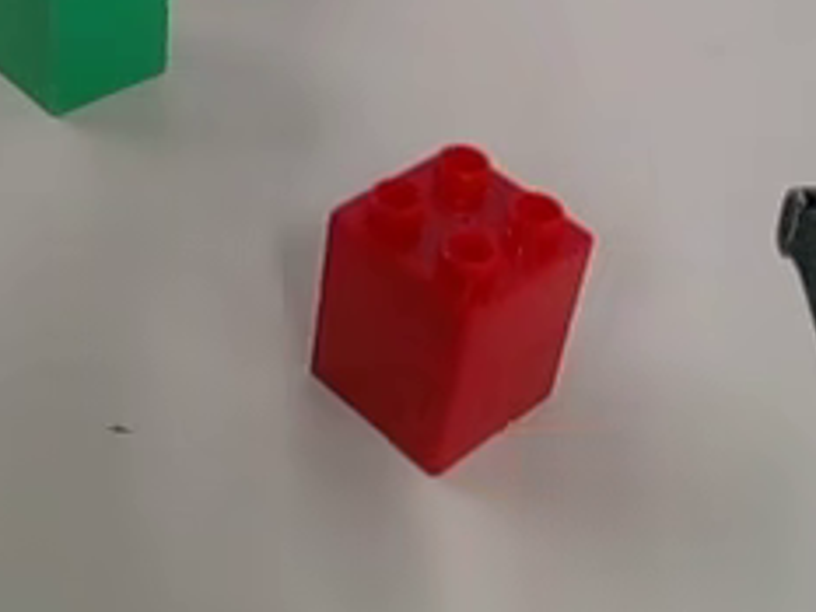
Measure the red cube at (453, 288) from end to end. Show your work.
Real size ≈ 5.0 cm
Opposite edges: (351, 404), (539, 192)
Size in pixels = √((539 - 351)² + (404 - 192)²) = 283 px
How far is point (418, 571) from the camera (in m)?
0.218
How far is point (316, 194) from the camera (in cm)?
29.4
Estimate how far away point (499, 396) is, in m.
0.235
